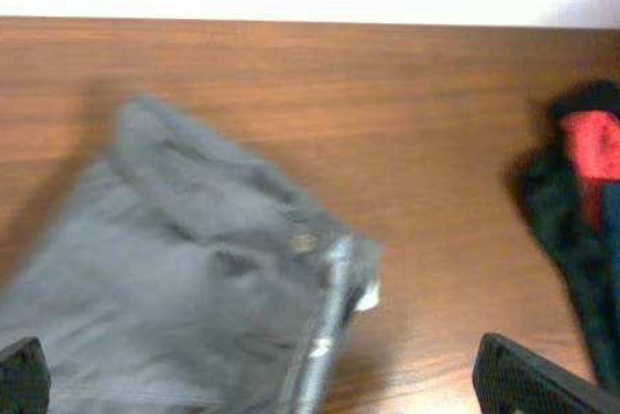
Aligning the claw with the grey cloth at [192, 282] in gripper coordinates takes 58 mm left and 141 mm down.
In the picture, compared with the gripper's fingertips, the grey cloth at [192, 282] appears higher.
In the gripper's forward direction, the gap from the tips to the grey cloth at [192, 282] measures 221 mm.
